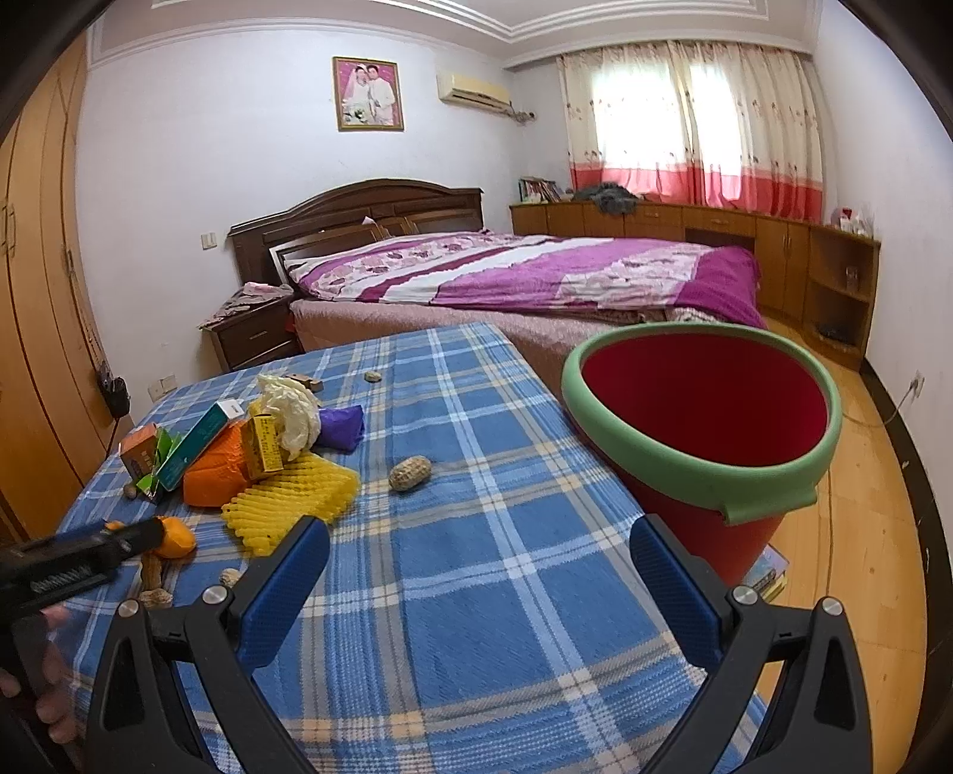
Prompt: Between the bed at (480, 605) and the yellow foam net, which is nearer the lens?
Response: Between the yellow foam net and the bed at (480, 605), the one that comes first in depth is the bed.

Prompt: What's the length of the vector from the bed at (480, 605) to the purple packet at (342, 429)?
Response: The bed at (480, 605) and the purple packet at (342, 429) are 17.6 cm apart.

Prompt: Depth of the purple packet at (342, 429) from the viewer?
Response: From where the picture was taken, the purple packet at (342, 429) is about 26.9 cm away.

